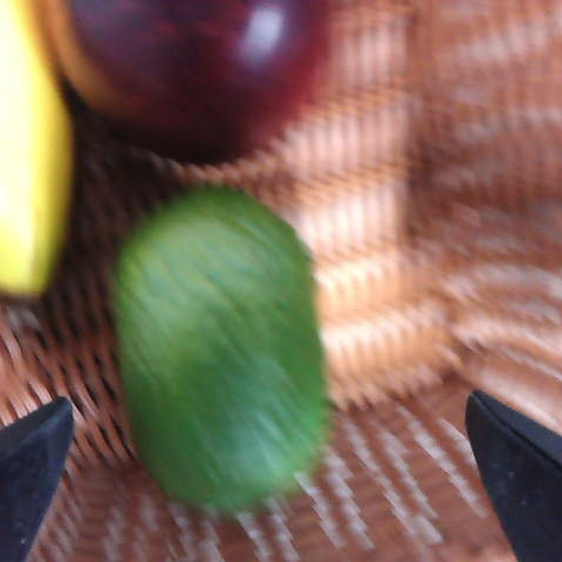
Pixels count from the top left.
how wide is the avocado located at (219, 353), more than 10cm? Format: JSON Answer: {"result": false}
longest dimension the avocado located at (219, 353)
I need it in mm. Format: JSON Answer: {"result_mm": 77}
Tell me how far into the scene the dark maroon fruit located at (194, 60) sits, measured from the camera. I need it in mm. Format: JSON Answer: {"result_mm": 106}
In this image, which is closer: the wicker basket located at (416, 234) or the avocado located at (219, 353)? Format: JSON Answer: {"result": "avocado"}
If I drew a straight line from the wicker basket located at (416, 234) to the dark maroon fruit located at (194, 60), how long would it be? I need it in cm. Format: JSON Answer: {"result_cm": 10.5}
